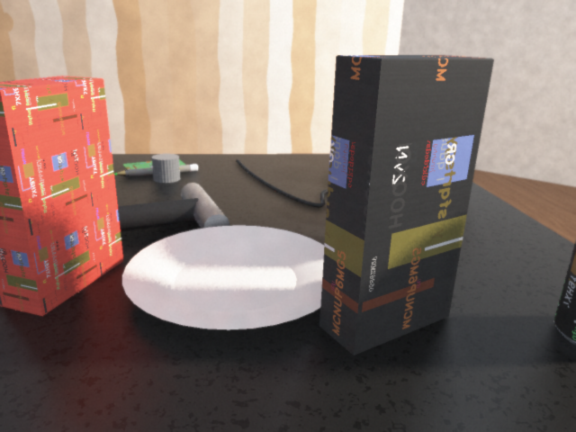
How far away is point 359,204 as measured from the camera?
0.904 feet

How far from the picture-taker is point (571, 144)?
3.027m

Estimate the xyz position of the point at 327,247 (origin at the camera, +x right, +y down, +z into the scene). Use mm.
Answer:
(26, 20, 311)

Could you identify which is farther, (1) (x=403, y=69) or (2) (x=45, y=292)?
(2) (x=45, y=292)

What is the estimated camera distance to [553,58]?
116.31 inches

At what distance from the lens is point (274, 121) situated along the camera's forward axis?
1.029 metres

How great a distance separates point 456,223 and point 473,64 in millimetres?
103

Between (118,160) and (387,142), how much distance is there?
58.0cm

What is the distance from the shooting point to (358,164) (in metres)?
0.270

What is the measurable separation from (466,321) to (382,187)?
0.144 metres

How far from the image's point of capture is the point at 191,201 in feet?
1.649

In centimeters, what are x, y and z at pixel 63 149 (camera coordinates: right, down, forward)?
(-15.9, -4.7, 33.6)

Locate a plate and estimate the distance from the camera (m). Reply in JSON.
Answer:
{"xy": [228, 277], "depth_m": 0.392}

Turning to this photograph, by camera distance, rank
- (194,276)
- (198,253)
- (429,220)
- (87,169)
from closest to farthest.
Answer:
(429,220) < (87,169) < (194,276) < (198,253)

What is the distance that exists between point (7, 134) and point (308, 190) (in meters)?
0.392

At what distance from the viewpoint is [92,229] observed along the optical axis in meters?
0.376

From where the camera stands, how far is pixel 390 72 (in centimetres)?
24.7

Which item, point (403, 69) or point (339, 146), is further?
point (339, 146)

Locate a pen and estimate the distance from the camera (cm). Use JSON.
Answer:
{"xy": [150, 171], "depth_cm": 66.8}
